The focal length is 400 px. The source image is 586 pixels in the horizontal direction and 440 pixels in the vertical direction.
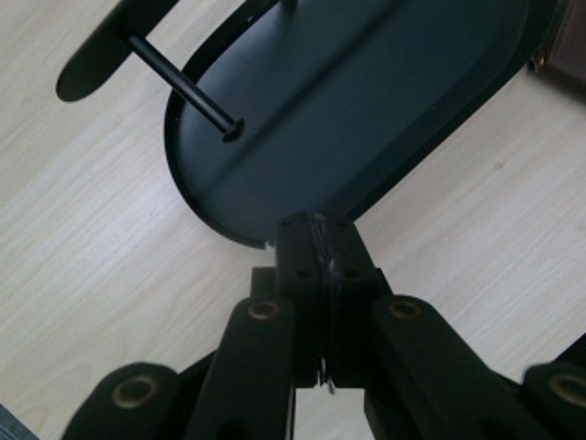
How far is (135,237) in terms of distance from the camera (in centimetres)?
29.3

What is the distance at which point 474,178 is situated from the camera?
307 mm

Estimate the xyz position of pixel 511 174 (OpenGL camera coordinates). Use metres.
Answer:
(0.164, 0.034, -0.309)

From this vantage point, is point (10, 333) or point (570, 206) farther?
point (570, 206)

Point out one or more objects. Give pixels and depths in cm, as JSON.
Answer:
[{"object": "tray", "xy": [363, 100], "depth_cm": 29.3}]

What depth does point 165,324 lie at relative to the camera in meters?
0.302

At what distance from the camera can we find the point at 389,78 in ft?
0.958

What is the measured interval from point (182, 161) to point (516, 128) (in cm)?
24.9

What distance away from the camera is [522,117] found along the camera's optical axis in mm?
304

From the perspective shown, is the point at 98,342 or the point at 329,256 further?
the point at 98,342

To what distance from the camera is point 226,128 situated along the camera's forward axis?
0.111 m

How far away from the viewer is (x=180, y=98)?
0.278m

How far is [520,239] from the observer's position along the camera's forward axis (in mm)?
316

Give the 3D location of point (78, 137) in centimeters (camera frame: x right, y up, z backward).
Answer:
(-15.5, 6.0, -28.2)

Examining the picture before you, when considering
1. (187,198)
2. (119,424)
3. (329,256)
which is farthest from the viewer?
(187,198)

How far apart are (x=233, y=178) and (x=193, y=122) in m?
0.049

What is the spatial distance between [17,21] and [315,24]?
20.8 centimetres

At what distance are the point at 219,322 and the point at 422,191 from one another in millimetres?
183
